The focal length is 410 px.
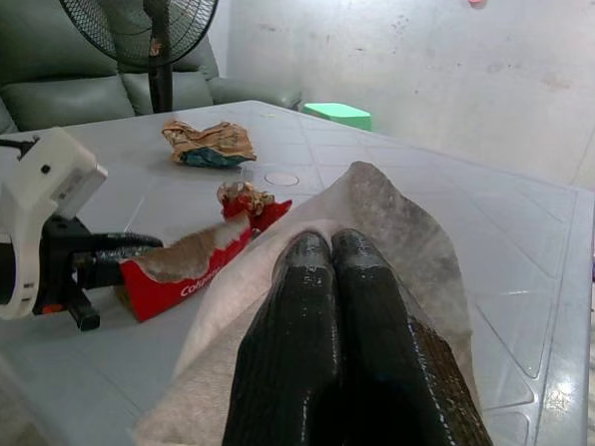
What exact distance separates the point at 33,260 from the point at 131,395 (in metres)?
0.10

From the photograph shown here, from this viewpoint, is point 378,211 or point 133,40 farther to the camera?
point 133,40

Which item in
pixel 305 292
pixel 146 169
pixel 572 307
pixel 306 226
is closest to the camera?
pixel 305 292

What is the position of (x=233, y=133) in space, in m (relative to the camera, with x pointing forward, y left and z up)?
(0.607, 0.097, 0.135)

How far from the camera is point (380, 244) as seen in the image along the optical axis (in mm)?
107

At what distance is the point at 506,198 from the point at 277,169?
35.7 cm

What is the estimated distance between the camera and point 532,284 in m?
0.41

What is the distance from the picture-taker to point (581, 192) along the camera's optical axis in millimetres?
694

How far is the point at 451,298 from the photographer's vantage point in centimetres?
9.6

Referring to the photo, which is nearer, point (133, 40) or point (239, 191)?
point (239, 191)

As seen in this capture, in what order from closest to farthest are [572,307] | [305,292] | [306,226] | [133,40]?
[305,292], [306,226], [572,307], [133,40]

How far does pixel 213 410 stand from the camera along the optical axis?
0.09 metres

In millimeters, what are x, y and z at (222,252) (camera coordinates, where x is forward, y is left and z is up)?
(337, 63, -25)

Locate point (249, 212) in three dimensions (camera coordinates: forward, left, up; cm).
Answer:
(39.3, 4.7, 1.1)

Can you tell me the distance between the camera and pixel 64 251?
0.25m

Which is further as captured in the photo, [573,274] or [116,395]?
[573,274]

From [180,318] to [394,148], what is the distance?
62.7 centimetres

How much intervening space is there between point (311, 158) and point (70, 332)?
48.1 centimetres

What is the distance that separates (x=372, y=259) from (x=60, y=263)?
0.23m

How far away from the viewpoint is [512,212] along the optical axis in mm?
576

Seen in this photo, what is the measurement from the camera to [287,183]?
567 millimetres

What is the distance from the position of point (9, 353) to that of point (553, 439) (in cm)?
33.8

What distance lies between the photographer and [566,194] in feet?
2.21
